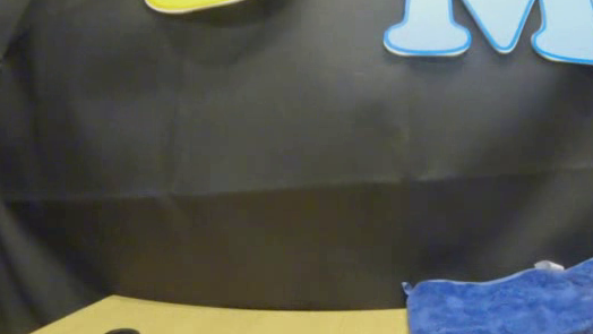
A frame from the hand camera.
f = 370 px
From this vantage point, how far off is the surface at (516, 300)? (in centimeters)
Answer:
It's 33.9 centimeters away.
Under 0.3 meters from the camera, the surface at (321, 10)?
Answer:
nope
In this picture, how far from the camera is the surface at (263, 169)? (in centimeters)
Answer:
It's roughly 49.5 centimeters from the lens.
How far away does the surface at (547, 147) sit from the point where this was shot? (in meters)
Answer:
Maybe 0.418 meters.
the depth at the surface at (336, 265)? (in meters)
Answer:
About 0.476 meters from the camera.
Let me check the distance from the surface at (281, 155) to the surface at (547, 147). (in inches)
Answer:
They're about 14.8 inches apart.
